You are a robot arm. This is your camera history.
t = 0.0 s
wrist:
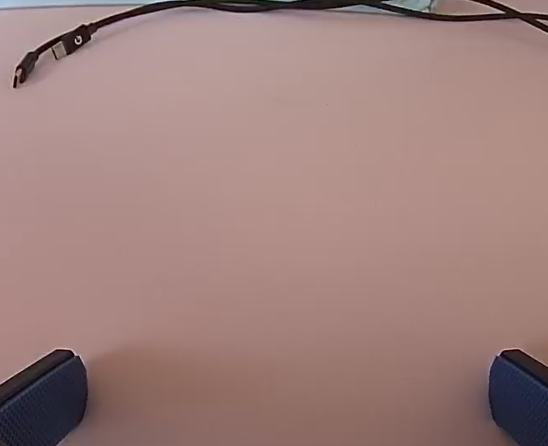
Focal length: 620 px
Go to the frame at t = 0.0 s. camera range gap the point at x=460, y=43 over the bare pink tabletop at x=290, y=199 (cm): 10.5
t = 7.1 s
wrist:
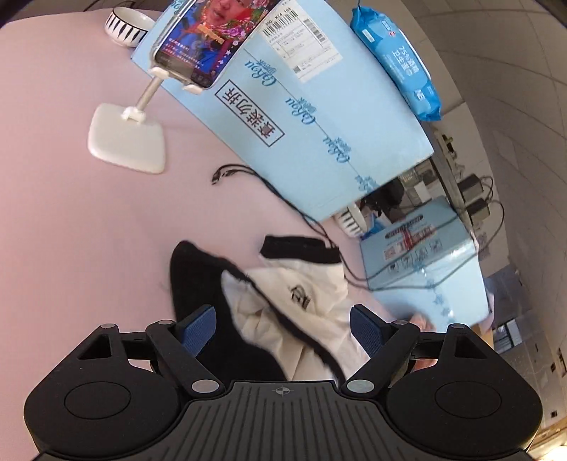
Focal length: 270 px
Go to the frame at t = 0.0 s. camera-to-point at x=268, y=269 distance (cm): 18.4
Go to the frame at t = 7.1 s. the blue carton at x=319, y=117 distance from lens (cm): 37.0
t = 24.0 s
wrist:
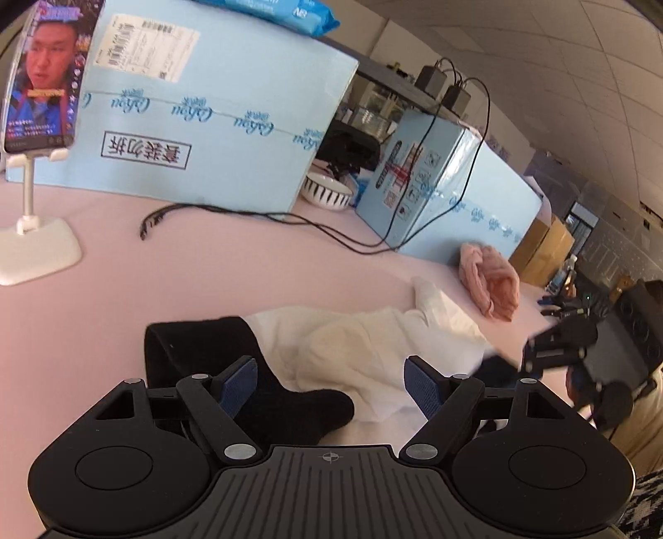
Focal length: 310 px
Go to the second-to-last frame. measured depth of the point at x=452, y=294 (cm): 59.6
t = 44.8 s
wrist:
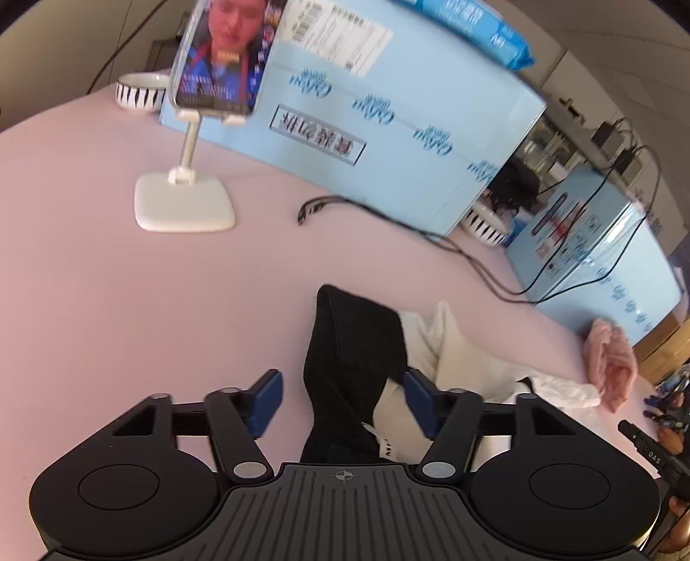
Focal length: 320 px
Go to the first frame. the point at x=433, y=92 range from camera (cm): 27.0
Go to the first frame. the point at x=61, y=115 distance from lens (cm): 25.8
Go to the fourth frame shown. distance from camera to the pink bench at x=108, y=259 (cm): 19.8
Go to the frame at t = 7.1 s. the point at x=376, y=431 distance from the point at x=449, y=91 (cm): 459.0
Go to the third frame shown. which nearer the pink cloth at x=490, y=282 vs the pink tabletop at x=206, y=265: pink tabletop
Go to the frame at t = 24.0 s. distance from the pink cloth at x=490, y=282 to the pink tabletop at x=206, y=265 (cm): 51.1
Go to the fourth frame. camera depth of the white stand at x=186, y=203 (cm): 27.2
